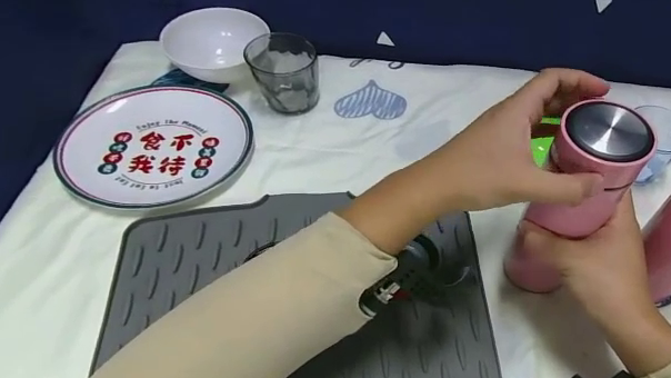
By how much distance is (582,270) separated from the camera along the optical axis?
33.8cm

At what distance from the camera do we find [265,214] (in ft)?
1.754

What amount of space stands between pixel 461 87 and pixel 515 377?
1.262 ft

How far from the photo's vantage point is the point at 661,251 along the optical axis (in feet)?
1.262

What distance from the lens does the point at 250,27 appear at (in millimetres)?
652

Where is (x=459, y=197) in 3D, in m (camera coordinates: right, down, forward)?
(0.072, 0.005, 0.305)

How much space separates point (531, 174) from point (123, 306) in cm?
36.5

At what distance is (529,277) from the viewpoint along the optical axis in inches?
17.77

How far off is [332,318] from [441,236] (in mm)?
208

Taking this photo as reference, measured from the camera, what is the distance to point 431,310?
0.453 metres

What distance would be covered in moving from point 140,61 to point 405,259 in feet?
1.586

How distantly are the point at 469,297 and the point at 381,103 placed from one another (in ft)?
0.946

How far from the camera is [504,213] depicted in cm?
52.3

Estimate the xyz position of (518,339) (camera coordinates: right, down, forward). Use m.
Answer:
(0.157, 0.148, 0.434)

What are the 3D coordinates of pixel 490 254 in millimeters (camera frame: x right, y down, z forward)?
(146, 70, 485)

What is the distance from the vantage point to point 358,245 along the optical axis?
31.2cm

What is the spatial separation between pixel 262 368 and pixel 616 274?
0.240m

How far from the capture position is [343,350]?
442 millimetres
